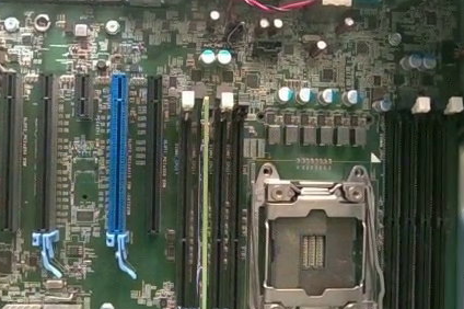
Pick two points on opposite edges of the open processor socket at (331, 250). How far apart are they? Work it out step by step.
Physical size ≈ 7.7 cm
Edge pixels: (248, 250), (378, 250)
Apparent size = 378 − 248 = 130 px
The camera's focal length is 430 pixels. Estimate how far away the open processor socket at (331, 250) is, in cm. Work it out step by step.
Depth = focal length × physical size / apparent size = 430 × 7.7 / 130 = 25.5 cm
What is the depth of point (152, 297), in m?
0.254
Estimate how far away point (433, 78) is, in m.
0.265
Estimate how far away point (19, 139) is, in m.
0.247
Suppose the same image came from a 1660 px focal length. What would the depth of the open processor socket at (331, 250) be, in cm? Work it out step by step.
Depth = focal length × physical size / apparent size = 1660 × 7.7 / 130 = 98.3 cm
